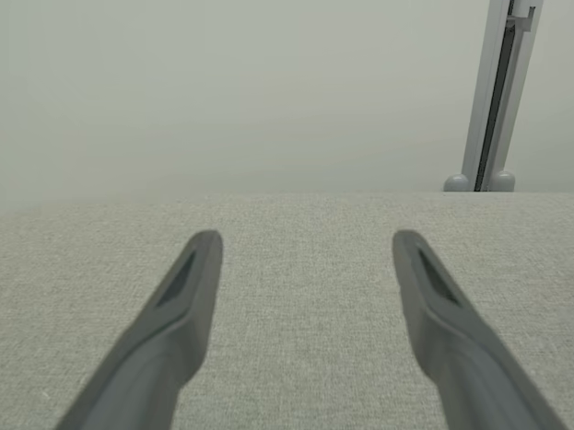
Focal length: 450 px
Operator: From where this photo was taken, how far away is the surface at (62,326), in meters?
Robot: 0.280m or so.
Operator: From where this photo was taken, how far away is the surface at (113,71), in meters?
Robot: 0.740m or so.
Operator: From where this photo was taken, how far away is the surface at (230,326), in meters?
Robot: 0.270m or so.
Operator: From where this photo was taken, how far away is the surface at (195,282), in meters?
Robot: 0.087m or so.
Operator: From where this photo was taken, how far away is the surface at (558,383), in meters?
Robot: 0.214m or so.
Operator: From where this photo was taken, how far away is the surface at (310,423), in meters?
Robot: 0.207m or so.
